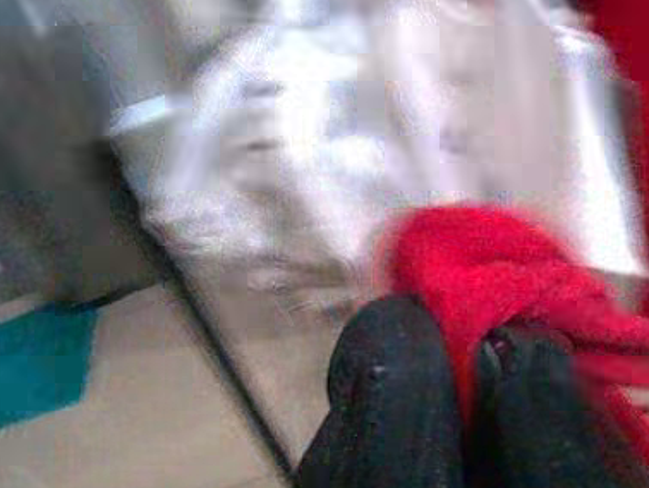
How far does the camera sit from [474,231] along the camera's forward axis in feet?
0.317

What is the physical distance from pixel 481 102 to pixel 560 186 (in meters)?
0.111

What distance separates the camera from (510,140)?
1.556ft

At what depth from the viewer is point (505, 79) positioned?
45.9 centimetres

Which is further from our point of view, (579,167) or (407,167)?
(407,167)

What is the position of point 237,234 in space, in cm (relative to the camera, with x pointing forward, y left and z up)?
(48.8, 5.8, 0.6)

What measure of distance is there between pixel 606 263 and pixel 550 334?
0.366 m

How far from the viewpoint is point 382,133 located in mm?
516

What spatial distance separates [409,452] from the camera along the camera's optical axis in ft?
0.205

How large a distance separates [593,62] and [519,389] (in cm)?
37.3

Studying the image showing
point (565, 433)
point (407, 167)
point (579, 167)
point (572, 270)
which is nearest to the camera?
point (565, 433)

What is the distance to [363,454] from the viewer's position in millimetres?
63

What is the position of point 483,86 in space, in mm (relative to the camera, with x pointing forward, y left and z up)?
(499, -115, 113)

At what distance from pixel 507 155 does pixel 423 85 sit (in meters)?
0.135

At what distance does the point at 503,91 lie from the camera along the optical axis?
465 millimetres

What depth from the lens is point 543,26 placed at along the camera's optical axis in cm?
40.9

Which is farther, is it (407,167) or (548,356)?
(407,167)

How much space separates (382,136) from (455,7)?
117 millimetres

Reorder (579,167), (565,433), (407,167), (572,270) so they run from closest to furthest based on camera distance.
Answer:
(565,433)
(572,270)
(579,167)
(407,167)

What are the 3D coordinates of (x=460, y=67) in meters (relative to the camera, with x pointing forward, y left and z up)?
(0.543, -0.107, 0.137)

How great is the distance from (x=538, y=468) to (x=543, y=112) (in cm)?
40.2

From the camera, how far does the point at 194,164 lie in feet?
1.590

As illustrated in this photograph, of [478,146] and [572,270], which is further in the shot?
[478,146]
